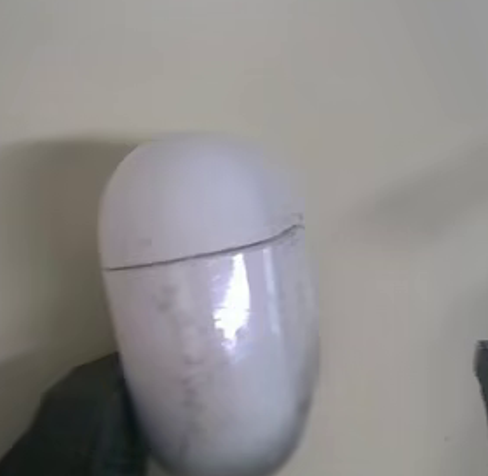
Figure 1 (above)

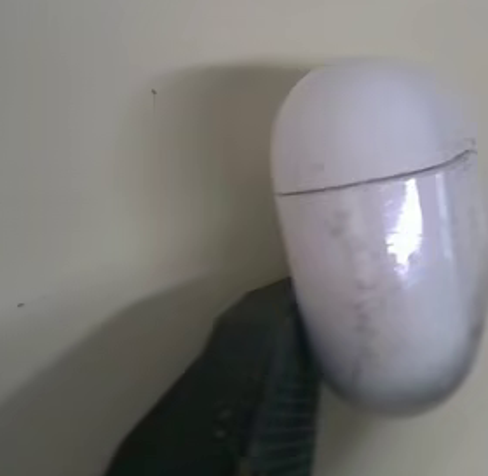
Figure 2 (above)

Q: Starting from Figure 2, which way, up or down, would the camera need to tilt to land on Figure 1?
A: up
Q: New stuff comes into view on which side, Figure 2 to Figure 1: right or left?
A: right
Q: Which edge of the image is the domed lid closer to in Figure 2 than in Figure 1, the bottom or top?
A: top
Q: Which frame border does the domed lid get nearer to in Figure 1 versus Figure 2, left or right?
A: left
